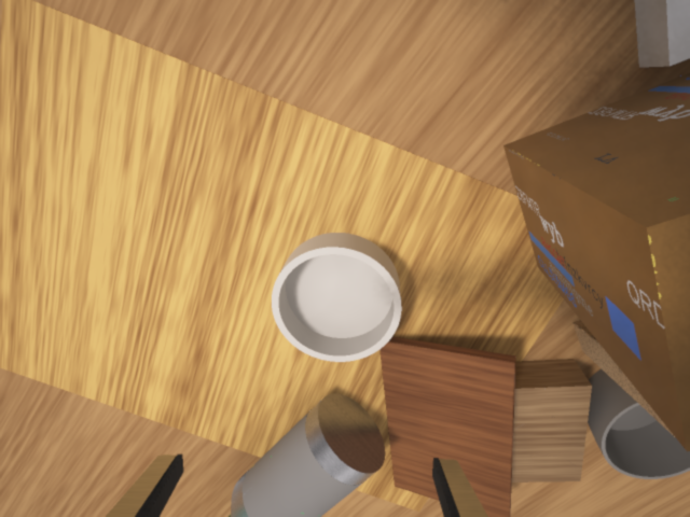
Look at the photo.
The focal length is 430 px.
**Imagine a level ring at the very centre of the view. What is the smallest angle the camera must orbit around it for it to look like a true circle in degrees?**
23

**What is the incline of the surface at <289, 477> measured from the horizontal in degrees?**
38

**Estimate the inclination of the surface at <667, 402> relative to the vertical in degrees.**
0

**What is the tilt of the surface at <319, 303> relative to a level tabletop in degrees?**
0

